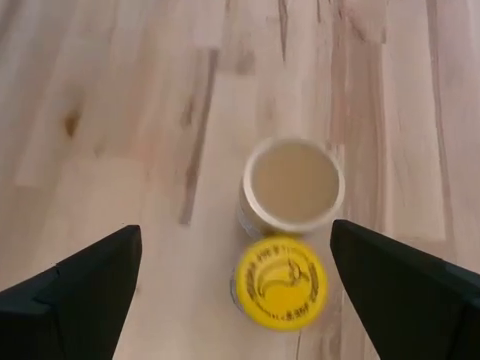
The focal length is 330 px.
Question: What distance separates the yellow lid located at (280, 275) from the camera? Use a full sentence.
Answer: The distance between the camera and the yellow lid located at (280, 275) comes out to 171 millimetres.

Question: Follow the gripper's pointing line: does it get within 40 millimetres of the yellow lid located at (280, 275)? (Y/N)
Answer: N.

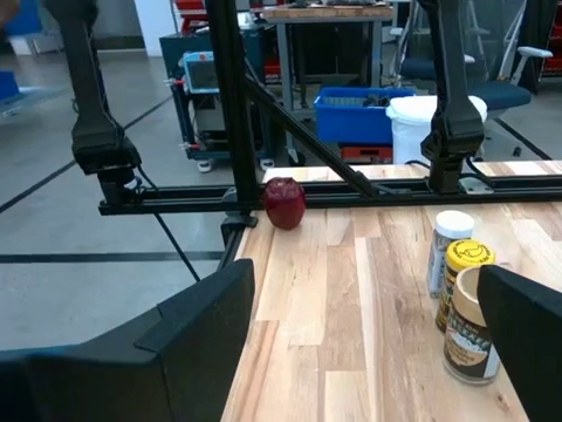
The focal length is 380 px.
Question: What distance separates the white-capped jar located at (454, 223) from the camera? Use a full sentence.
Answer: The distance between the camera and the white-capped jar located at (454, 223) comes out to 451 millimetres.

